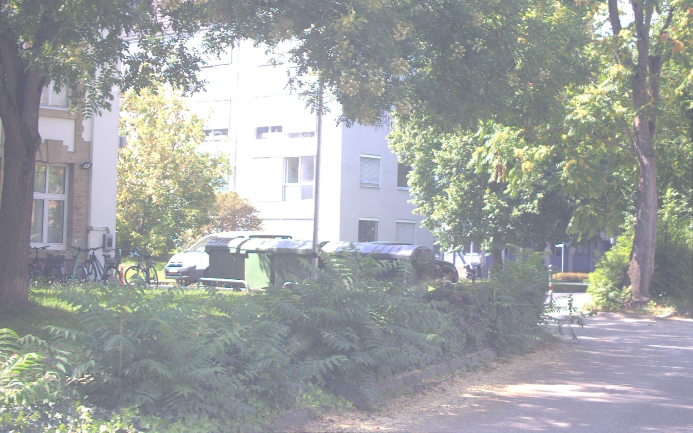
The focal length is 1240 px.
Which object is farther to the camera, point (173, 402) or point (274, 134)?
point (274, 134)

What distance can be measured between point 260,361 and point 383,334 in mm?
1869

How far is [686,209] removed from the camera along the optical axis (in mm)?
36629

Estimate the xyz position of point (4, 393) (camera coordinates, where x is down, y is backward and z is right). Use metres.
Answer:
(1.09, -7.48, -2.05)

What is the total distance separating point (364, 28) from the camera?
1110 centimetres

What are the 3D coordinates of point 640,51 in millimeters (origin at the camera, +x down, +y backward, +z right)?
(-3567, -27697, 6636)

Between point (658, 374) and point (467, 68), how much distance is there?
4.77m

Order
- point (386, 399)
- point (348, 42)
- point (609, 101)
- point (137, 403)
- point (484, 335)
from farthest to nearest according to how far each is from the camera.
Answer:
point (609, 101)
point (484, 335)
point (348, 42)
point (386, 399)
point (137, 403)

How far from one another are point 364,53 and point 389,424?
11.4 feet

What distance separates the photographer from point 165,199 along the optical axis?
159 feet

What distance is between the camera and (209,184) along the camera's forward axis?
5323 cm

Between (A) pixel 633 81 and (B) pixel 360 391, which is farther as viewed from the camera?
(A) pixel 633 81

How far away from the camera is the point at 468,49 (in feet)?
45.2

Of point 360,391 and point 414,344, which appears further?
point 414,344

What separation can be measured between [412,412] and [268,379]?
7.62 ft

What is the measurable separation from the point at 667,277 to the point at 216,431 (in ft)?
78.1

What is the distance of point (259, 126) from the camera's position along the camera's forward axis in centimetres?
6337

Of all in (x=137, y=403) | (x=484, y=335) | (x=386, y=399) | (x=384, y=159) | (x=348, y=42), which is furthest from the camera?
(x=384, y=159)

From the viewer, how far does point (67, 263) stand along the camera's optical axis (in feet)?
97.8

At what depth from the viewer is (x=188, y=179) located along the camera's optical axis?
49035mm

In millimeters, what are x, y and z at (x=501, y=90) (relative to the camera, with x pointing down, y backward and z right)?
(-1438, -14717, 1867)

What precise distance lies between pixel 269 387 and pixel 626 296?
20088 millimetres

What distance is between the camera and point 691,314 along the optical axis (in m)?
27.8
